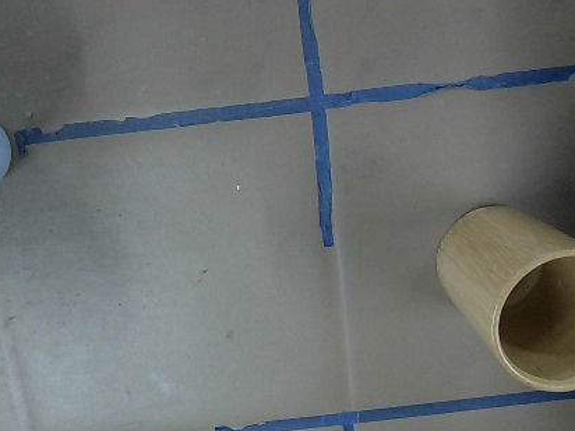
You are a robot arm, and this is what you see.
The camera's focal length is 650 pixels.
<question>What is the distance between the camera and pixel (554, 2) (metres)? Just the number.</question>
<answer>0.431</answer>
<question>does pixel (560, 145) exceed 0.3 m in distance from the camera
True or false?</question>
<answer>true</answer>
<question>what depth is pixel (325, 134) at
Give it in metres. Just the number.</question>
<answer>0.449</answer>
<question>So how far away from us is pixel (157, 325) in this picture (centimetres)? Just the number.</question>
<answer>47.6</answer>
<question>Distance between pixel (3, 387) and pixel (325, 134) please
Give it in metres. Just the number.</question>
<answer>0.306</answer>
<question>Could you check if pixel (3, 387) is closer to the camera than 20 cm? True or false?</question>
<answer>false</answer>
